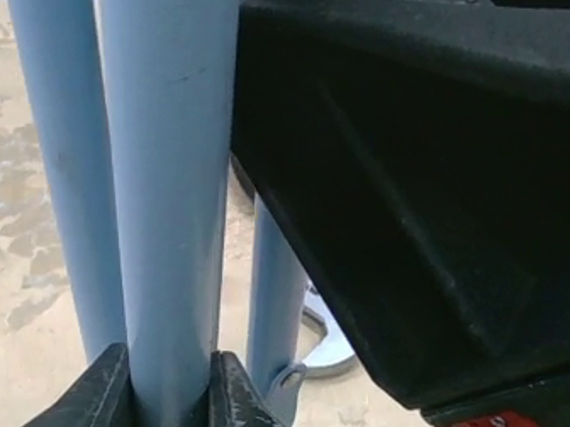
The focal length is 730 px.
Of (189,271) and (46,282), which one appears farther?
(46,282)

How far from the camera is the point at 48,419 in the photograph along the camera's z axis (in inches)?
3.88

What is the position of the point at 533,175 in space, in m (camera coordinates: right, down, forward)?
(0.031, -0.005, 0.095)

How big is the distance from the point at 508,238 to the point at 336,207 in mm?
26

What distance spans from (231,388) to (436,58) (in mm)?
58

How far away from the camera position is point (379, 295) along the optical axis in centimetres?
11.8

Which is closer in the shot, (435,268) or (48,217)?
(435,268)

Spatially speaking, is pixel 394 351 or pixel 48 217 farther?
pixel 48 217

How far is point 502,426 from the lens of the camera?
10.7 cm

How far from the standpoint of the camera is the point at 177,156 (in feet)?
0.294

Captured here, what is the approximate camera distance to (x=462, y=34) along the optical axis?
8.7 cm

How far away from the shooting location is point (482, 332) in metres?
0.104

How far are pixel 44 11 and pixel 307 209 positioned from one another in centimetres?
5.0

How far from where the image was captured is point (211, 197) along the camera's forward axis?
0.097 meters

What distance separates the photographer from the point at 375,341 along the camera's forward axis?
119 millimetres

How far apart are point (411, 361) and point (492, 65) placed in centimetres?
5.2

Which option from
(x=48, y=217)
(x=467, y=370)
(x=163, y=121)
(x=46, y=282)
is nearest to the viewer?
(x=163, y=121)

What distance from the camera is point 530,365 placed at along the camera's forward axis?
0.322 feet

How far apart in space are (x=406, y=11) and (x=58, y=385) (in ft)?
1.005

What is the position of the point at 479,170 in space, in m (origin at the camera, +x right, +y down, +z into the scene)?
(0.025, -0.006, 0.099)

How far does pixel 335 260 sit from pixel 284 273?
0.079 feet

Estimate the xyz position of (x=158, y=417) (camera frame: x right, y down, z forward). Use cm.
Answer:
(-2.1, 3.4, 12.1)

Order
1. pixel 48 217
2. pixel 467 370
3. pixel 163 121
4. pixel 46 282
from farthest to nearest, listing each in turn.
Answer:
1. pixel 48 217
2. pixel 46 282
3. pixel 467 370
4. pixel 163 121
